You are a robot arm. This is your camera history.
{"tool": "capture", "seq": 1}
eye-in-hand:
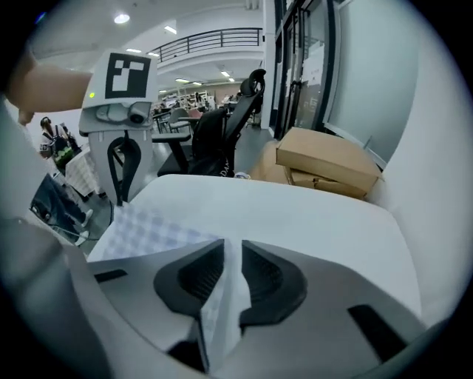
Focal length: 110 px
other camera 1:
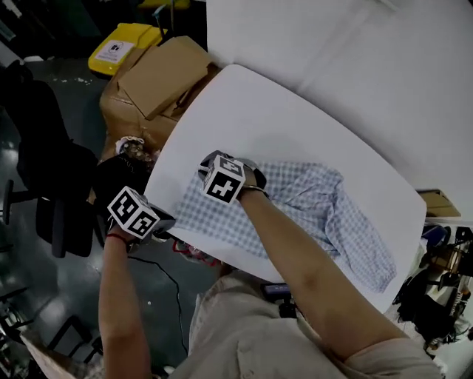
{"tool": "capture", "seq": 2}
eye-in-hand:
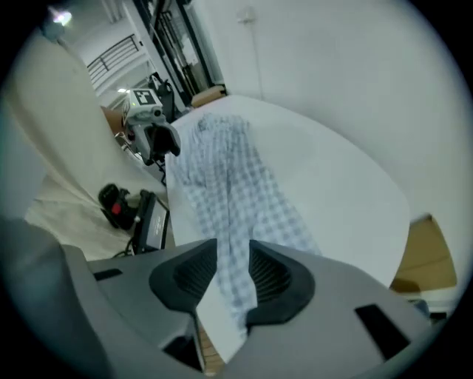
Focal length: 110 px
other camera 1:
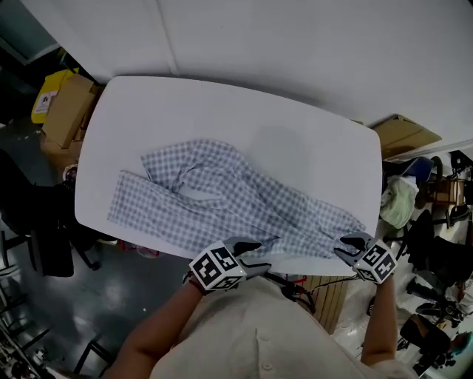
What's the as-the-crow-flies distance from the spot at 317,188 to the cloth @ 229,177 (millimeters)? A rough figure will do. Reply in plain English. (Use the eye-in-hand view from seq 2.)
As the crow flies, the spot at 317,188 to the cloth @ 229,177 is 214 mm.
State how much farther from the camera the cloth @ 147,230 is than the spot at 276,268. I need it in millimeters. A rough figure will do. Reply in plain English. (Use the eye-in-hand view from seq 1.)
The range offset of the cloth @ 147,230 beyond the spot at 276,268 is 72 mm.
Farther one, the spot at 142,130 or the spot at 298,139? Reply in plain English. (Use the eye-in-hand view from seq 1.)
For the spot at 142,130 versus the spot at 298,139, the deeper object is the spot at 298,139.
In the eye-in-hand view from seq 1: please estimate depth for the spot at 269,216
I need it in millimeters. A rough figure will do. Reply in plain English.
Along the camera's viewing axis, the spot at 269,216 is 154 mm out.
